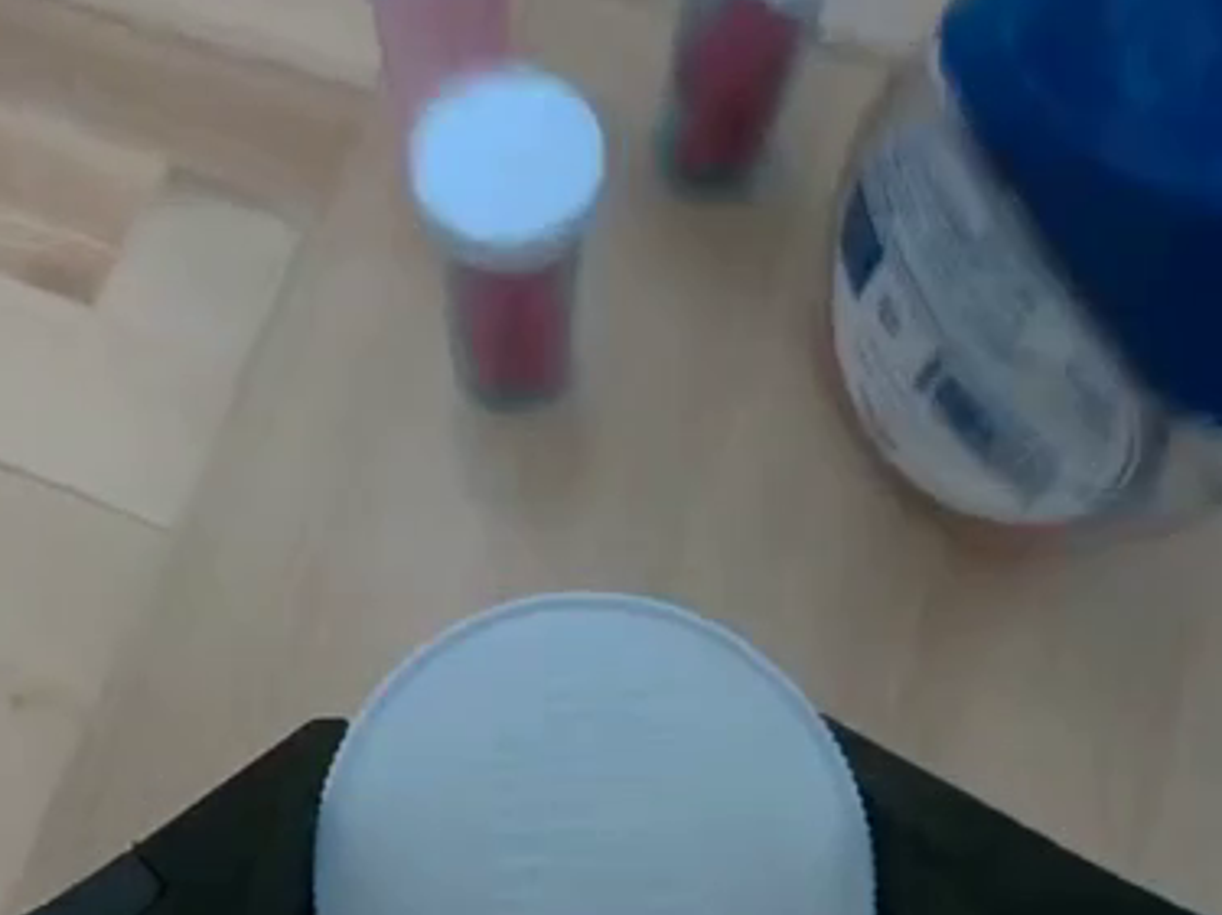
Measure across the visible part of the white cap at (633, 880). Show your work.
Physical size ≈ 4.3 cm
Edge pixels: (317, 880), (871, 880)
Size in pixels = 871 - 317 = 554 px
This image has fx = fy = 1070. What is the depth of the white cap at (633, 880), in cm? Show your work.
Distance = focal length * physical size / size in pixels = 1070 * 4.3 / 554 = 8.3 cm
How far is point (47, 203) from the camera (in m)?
0.268
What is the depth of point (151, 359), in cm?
25.7
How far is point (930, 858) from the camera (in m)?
0.075
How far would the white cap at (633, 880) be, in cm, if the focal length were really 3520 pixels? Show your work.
Distance = focal length * physical size / size in pixels = 3520 * 4.3 / 554 = 27.3 cm
